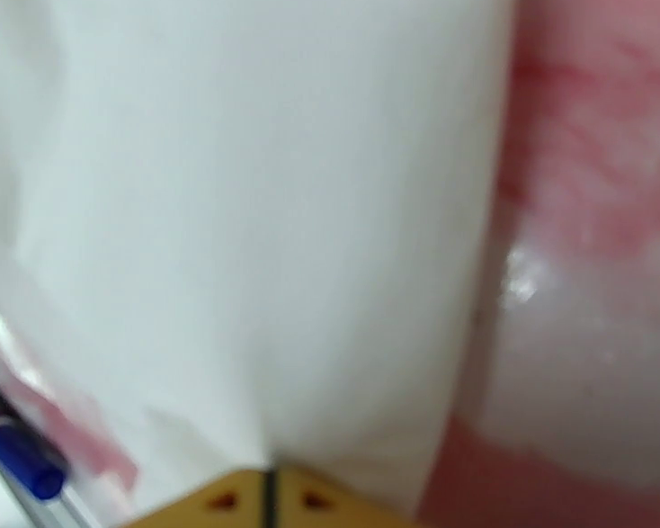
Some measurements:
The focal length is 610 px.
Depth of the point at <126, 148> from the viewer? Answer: It's 0.098 m away.
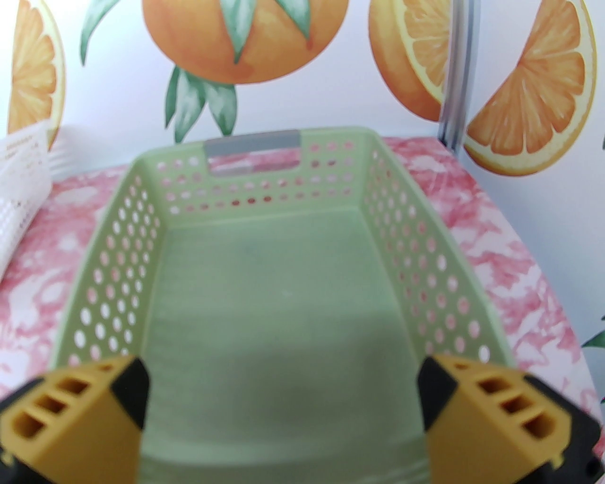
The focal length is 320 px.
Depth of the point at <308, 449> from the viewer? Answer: It's 0.146 m away.
